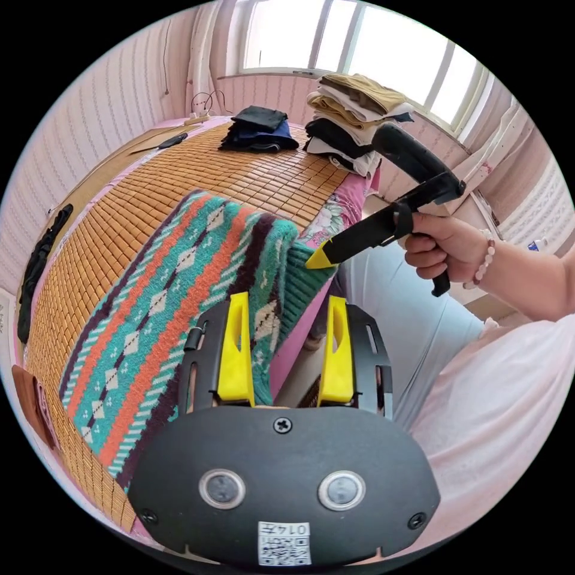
How far is it from the surface at x=389, y=196 over to the surface at x=395, y=175?
Answer:
0.204 meters
How much further away from here is the surface at x=389, y=196 than the surface at x=151, y=277?
Answer:
1.012 meters
I'd like the distance from the camera to the surface at x=428, y=320.
Answer:
0.192 meters
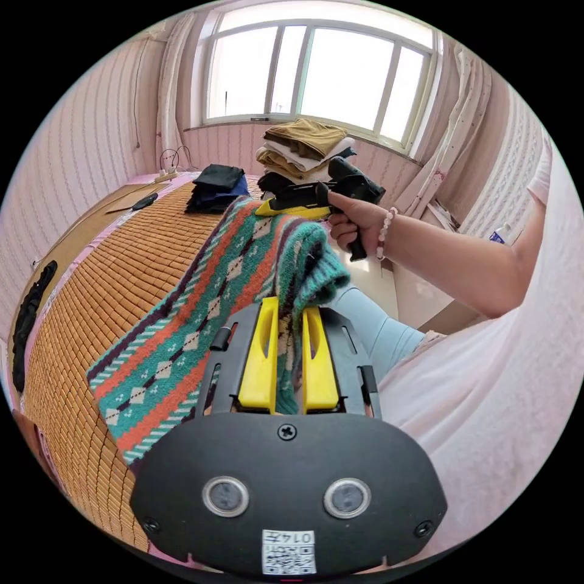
How far is it from the surface at x=173, y=257 over to the surface at x=323, y=345?
Answer:
0.531 meters
How much further away from here is the surface at x=200, y=157 than the surface at x=187, y=234?
Answer:
0.733 meters
I'd like the distance from the camera to the surface at x=315, y=403.
Answer:
0.060 meters
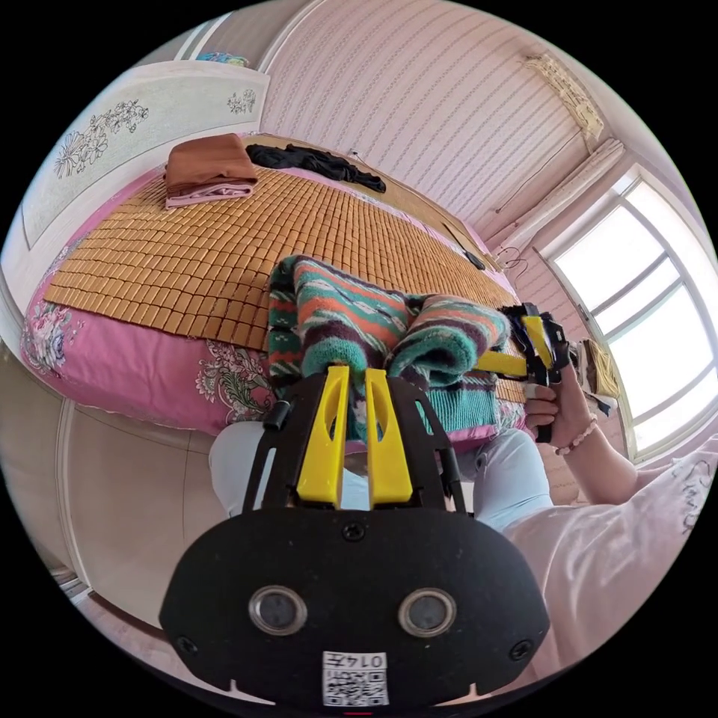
How far is it from the surface at x=508, y=485 over to the surface at x=300, y=491?
Answer:
0.502 meters
How much further away from here is the surface at x=243, y=287 than the surface at x=209, y=318?
Answer:
0.045 meters
I'd like the distance from the camera to the surface at x=247, y=271.
Answer:
0.321 meters
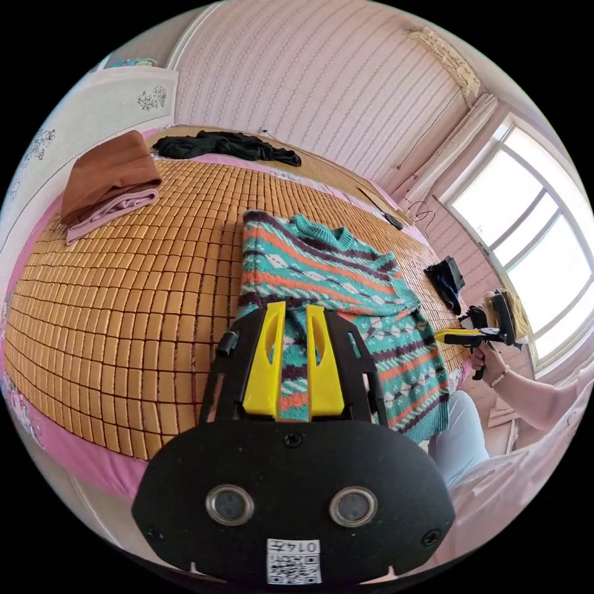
How far is it from the surface at x=390, y=195 over to the surface at x=424, y=226?
Answer:
0.534 meters
How much further away from here is the surface at x=390, y=195 than the surface at x=293, y=253?
Answer:
1.332 meters
I'd like the distance from the camera to the surface at x=273, y=288.
Answer:
0.260 meters
